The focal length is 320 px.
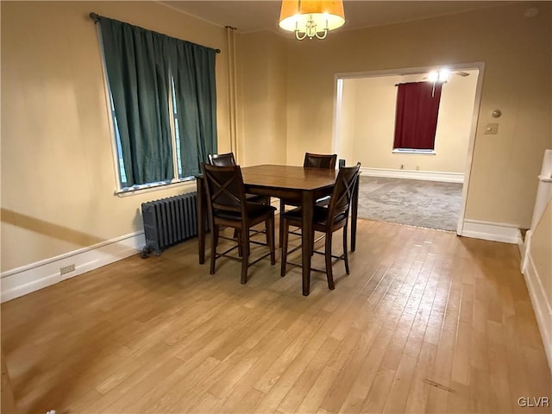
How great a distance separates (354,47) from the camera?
13.9 ft

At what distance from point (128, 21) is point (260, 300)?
9.37 ft

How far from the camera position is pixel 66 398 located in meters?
1.59

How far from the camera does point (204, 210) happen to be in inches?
119

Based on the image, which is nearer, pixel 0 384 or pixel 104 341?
pixel 0 384

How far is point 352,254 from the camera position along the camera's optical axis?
11.0ft

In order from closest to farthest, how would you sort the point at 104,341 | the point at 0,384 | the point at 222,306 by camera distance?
the point at 0,384 < the point at 104,341 < the point at 222,306

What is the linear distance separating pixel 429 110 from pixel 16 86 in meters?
7.63

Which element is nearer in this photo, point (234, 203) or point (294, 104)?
point (234, 203)

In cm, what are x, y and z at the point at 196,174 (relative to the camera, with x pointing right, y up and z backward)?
(-99, 40, -401)

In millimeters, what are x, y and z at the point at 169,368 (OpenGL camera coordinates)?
(-589, -895, -1778)

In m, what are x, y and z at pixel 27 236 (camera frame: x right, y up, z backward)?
(-1.97, -0.24, -2.54)

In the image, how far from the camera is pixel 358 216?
4754 millimetres

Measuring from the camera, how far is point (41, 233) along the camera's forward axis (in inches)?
104

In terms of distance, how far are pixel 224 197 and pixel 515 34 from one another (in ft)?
11.4

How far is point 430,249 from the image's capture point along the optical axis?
350cm

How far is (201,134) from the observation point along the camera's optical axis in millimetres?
3994

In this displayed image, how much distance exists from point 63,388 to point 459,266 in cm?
321

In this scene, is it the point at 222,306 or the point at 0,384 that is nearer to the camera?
the point at 0,384

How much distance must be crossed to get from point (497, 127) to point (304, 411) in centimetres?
362

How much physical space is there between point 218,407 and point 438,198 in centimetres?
553

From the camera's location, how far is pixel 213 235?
2.86 meters

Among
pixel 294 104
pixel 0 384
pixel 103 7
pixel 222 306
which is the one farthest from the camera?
pixel 294 104
